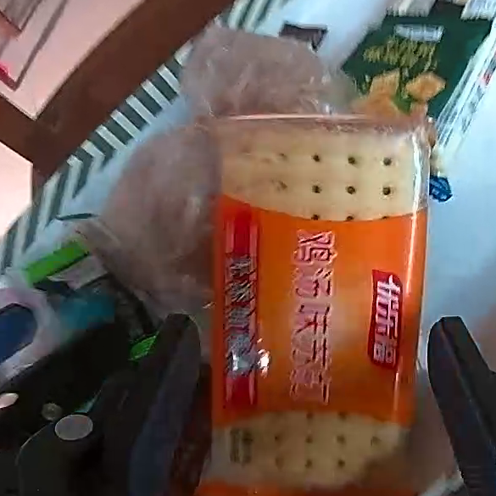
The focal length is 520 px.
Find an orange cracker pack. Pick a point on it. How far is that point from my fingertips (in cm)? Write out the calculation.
Where the fingertips would meet: pixel (315, 349), depth ≈ 12.9 cm
Orange cracker pack: pixel (320, 222), depth ≈ 13.4 cm
Ahead = object depth - fingertip depth = 13.4 - 12.9 = 0.5 cm
Right of the fingertips ≈ 0.1 cm
Down from the fingertips ≈ -3.2 cm
Straight-line distance = √(ahead² + right² + down²) = √(0.5² + 0.1² + (-3.2)²) = 3.2 cm
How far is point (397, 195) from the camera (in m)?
0.13
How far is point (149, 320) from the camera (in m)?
0.17
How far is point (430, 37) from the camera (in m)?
0.21
